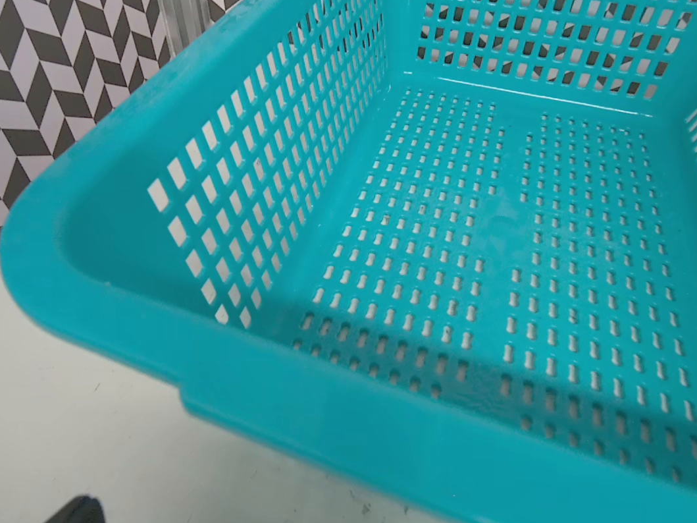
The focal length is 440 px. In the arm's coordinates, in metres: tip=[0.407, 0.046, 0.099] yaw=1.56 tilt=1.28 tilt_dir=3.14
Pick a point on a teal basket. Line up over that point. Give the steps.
Teal basket: pixel (479, 224)
Where the gripper would land: (304, 519)
Gap right in the picture ≈ 0.103 m
Gap up in the picture ≈ 0.171 m
Picture right, in the arm's axes = (cos(yaw), sin(yaw)) = (cos(1.56), sin(1.56)) = (0.011, 1.000)
Picture up, in the arm's axes = (-sin(yaw), cos(yaw)) = (-1.000, 0.011)
Move = gap right · picture right + gap up · picture up = 0.103 · (0.011, 1.000) + 0.171 · (-1.000, 0.011) = (-0.170, 0.105) m
Goal = tip + move = (0.407, 0.046) + (-0.170, 0.105) = (0.237, 0.151) m
Length of the move = √((-0.170)² + 0.105²) = 0.200 m
Lined up already (within 0.02 m)? 0.200 ≥ 0.02, so no
